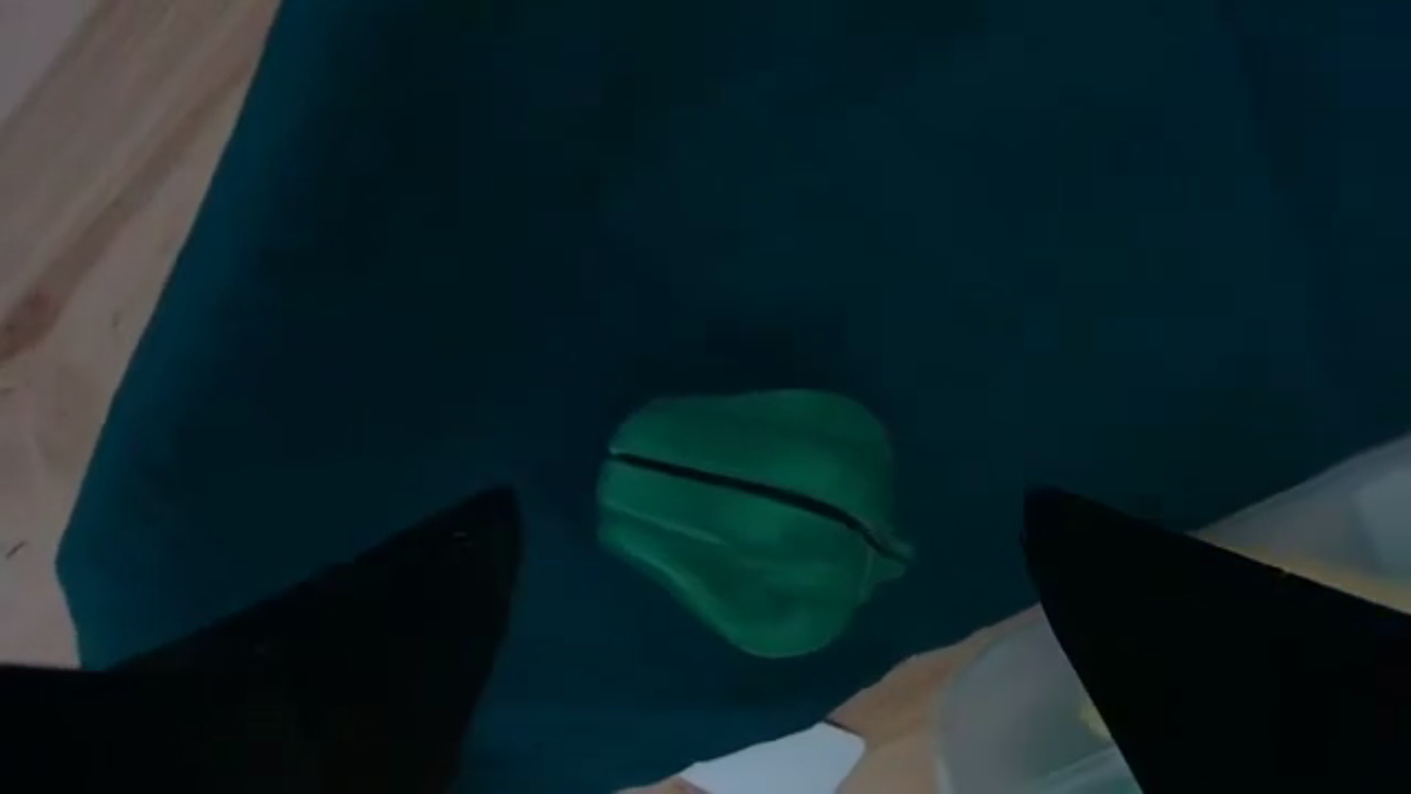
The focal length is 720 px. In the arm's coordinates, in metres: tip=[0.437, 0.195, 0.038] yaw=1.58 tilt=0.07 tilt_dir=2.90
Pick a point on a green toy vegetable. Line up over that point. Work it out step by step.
Green toy vegetable: pixel (750, 526)
Spot straight below the gripper: (772, 510)
Gap right in the image ≈ -0.004 m
Gap up in the image ≈ -0.003 m
Image right, in the arm's axes = (cos(yaw), sin(yaw)) = (cos(1.58), sin(1.58)) = (-0.009, 1.000)
Image up, in the arm's axes = (-sin(yaw), cos(yaw)) = (-1.000, -0.009)
Move = gap right × image right + gap up × image up = -0.004 × (-0.009, 1.000) + (-0.003) × (-1.000, -0.009) = (0.003, -0.004) m
New position = tip + move = (0.437, 0.195) + (0.003, -0.004) = (0.440, 0.191) m
Length of the move = √(0.003² + (-0.004)²) = 0.005 m
Lined up before the move (within 0.02 m)? 0.005 < 0.02, so yes
